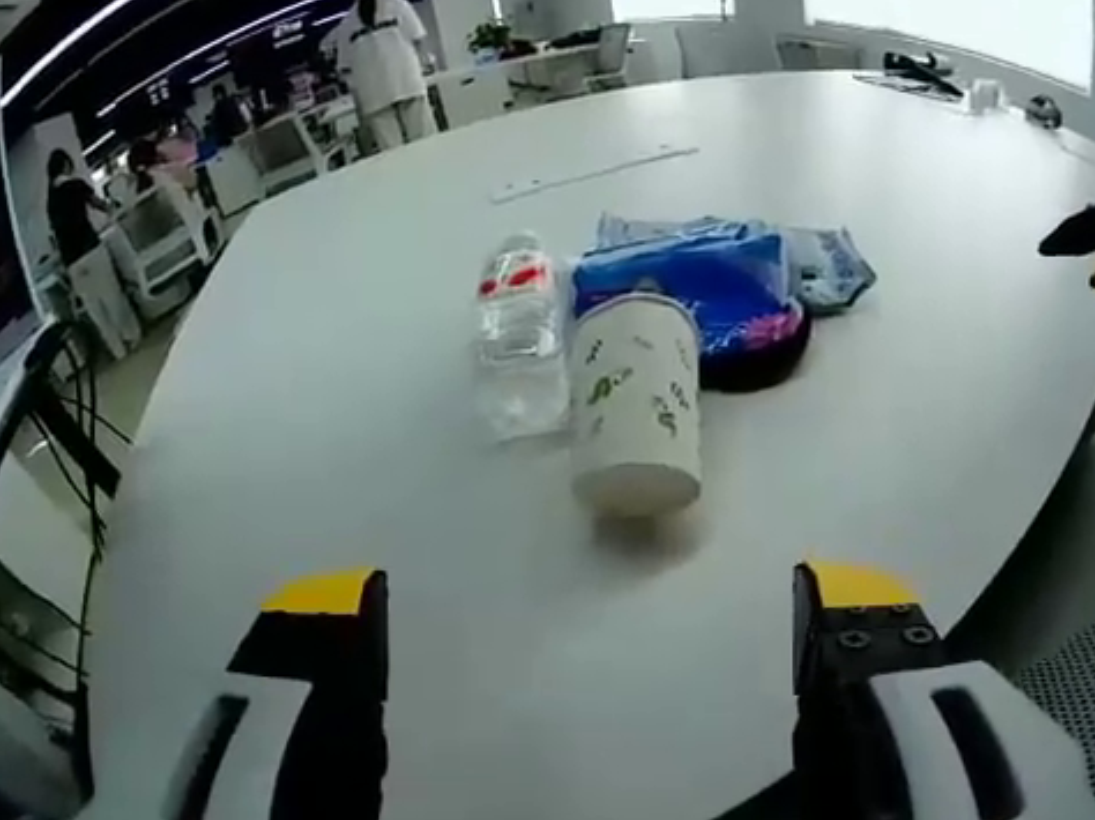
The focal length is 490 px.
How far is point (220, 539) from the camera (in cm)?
22.2
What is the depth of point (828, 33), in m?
2.169
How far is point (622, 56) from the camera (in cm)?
286.4
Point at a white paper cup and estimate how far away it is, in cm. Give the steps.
Location: (634, 352)
Endpoints: (633, 294), (638, 516)
Span in pixels = √((638 - 633)² + (516 - 294)²) = 222 px
Real span ≈ 9.8 cm
Distance from the camera = focal length × real span / span in pixels = 490 × 9.8 / 222 = 21.6 cm
